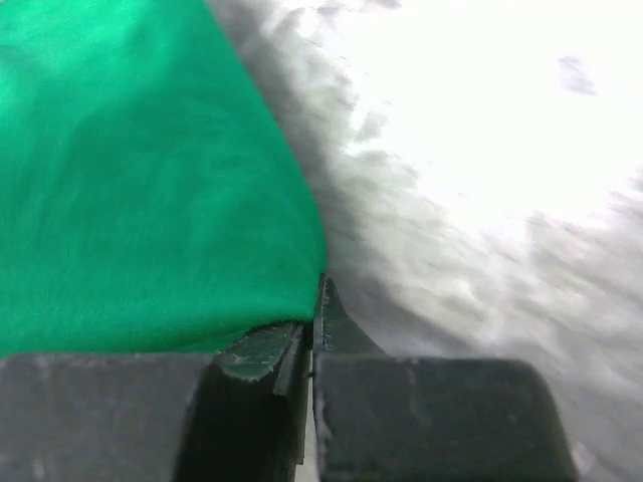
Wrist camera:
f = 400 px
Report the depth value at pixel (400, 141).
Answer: 13.0 cm
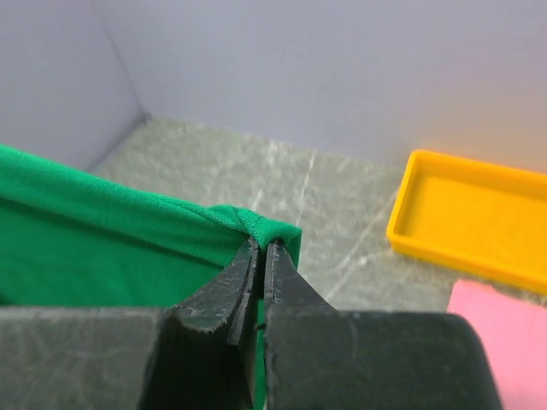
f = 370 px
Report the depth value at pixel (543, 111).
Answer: 61.9 cm
